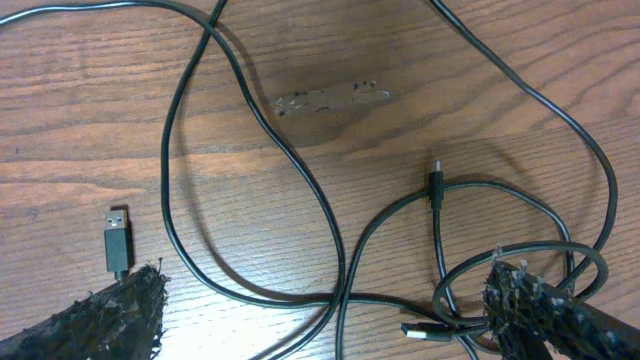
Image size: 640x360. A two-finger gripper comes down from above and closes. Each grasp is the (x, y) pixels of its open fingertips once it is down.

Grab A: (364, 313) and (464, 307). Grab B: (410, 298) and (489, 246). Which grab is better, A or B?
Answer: B

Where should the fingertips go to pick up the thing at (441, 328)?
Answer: [[410, 348], [477, 236]]

